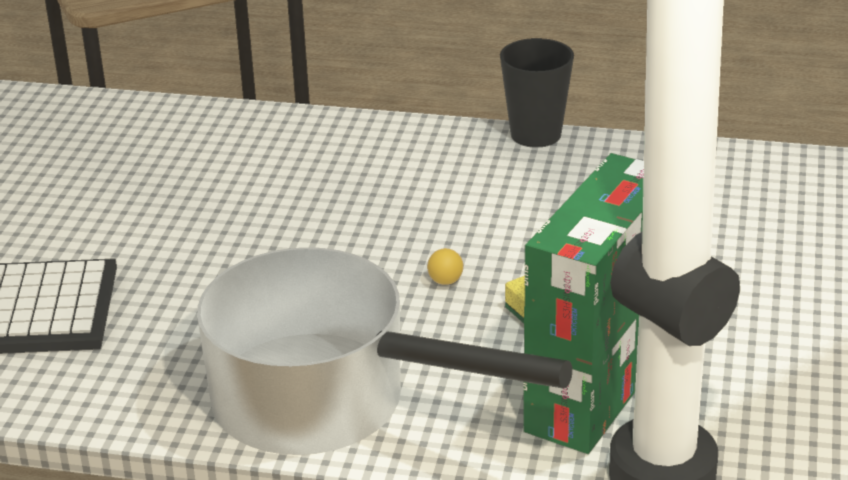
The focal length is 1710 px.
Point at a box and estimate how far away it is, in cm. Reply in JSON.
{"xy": [583, 307], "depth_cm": 132.6}
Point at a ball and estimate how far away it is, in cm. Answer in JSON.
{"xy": [445, 266], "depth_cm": 159.0}
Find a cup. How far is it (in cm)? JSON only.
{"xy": [536, 89], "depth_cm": 177.0}
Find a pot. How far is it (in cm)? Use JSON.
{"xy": [320, 325], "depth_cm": 154.1}
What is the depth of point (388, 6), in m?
4.00
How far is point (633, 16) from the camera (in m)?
3.93
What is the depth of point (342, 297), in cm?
151.8
